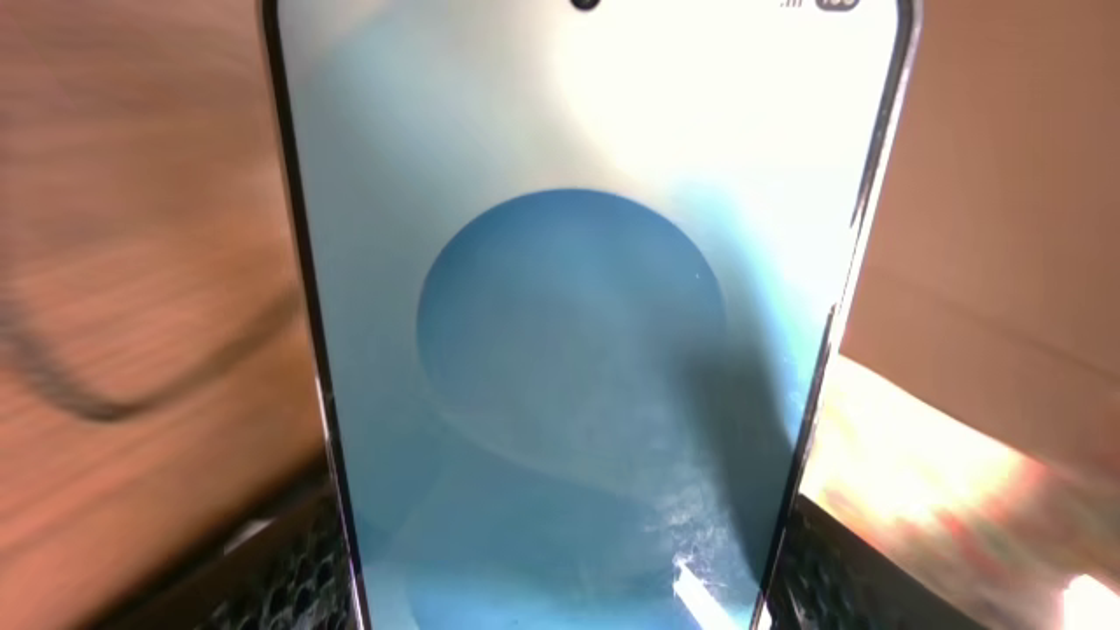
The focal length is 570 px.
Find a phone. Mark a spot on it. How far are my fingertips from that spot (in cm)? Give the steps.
Where the fingertips would meet: at (555, 517), depth ≈ 9.5 cm
Phone: at (585, 167), depth ≈ 6.8 cm
Ahead = object depth − fingertip depth = 6.8 − 9.5 = -2.7 cm
Right of the fingertips ≈ 0.4 cm
Down from the fingertips ≈ -5.2 cm
Total distance = √(ahead² + right² + down²) = √((-2.7)² + 0.4² + (-5.2)²) = 5.9 cm
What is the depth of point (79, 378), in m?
0.225
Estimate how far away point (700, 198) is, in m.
0.069
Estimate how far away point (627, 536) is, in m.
0.089
